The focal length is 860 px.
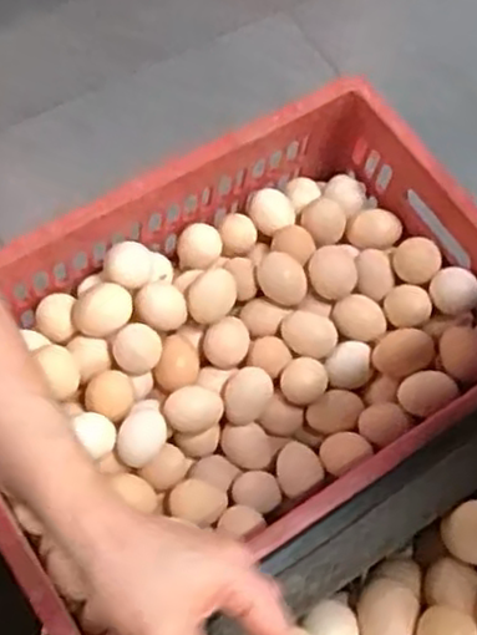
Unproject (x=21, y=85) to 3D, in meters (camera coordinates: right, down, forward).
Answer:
(-0.445, -0.475, 1.798)

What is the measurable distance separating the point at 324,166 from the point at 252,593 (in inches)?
20.31

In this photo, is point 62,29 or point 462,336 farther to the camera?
point 62,29

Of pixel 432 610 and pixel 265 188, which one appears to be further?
pixel 265 188

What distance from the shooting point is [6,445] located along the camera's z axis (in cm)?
42.6

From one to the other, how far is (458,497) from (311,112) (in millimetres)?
362

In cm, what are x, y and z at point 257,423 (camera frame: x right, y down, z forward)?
(1.7, 9.5, 76.3)

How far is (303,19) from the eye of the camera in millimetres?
2085

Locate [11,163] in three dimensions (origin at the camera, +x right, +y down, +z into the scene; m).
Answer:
(-0.439, -0.297, 1.689)

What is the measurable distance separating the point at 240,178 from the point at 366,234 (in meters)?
0.129

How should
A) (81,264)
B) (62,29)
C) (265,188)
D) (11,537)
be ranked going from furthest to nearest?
(62,29) > (265,188) > (81,264) > (11,537)

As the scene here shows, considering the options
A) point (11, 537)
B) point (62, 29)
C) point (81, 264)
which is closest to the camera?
point (11, 537)

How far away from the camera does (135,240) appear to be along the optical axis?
0.762 m

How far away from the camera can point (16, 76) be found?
1.811 m

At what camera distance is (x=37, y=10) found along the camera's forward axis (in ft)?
6.401

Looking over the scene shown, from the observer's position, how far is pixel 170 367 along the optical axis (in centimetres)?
75.1

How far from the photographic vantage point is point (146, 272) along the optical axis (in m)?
0.753

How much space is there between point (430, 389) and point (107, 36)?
1.410 metres

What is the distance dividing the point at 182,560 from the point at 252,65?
1.583 m

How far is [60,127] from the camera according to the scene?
1.756m

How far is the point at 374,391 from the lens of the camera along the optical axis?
2.487ft
